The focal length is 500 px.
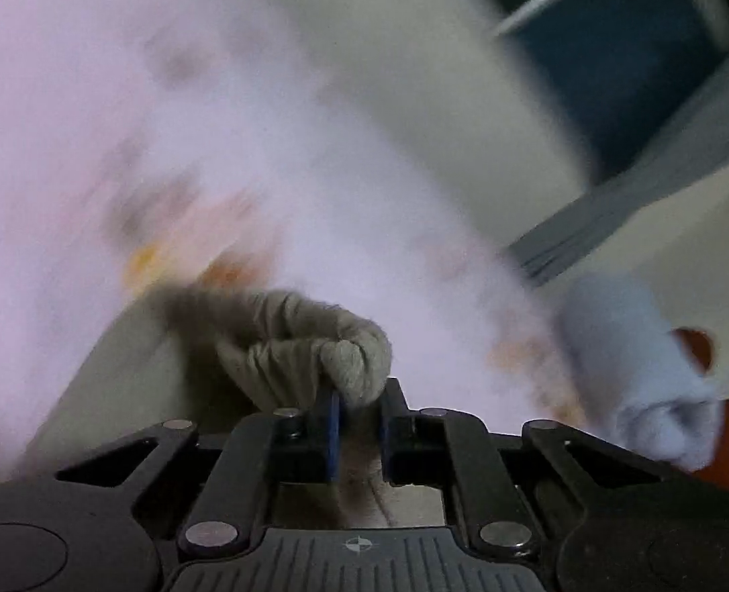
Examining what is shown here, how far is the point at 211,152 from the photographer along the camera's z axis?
0.453 m

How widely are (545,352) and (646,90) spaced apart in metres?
1.270

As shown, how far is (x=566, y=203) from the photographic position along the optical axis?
1.902 m

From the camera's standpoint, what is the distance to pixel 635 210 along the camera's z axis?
180.5 cm

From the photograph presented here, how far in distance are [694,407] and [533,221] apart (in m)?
1.039

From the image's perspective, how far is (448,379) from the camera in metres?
0.597

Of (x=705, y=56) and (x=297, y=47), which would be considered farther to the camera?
(x=705, y=56)

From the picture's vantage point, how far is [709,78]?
5.209 ft

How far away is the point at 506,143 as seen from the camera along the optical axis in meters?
1.744

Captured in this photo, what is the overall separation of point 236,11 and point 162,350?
75.3cm

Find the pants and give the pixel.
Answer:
(306,342)

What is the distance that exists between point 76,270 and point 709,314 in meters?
2.023

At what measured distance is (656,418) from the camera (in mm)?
1101

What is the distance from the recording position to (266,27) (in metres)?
0.899

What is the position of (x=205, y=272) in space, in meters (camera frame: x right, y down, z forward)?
(-0.115, -0.016, 0.352)

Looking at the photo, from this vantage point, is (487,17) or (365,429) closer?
(365,429)

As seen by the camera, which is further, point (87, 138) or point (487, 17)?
point (487, 17)

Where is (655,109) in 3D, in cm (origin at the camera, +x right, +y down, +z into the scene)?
(118.3, -74.0, 170.2)

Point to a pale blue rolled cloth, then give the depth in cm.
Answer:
(642, 362), 113.8 cm
